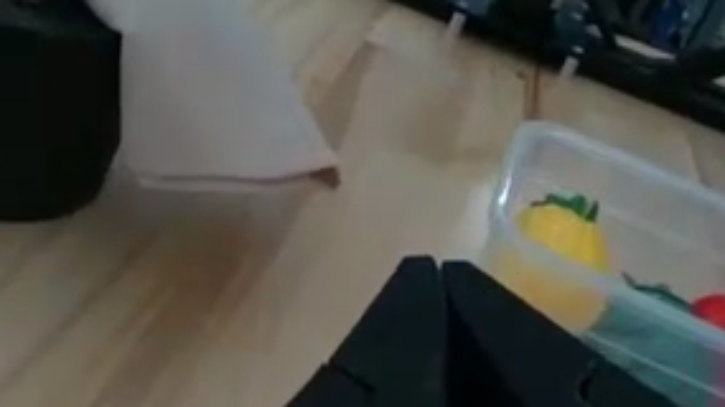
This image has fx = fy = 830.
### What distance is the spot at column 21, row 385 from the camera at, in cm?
Approx. 30.3 cm.

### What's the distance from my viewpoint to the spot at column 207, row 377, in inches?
Approx. 13.2 in.

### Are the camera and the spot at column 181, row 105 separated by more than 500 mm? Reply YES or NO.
NO.

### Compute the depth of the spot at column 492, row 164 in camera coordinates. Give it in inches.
Approx. 23.0 in.

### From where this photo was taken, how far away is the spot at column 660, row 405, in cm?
Approx. 6.8 cm.

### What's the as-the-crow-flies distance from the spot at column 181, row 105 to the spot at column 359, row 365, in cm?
Approx. 27.1 cm.

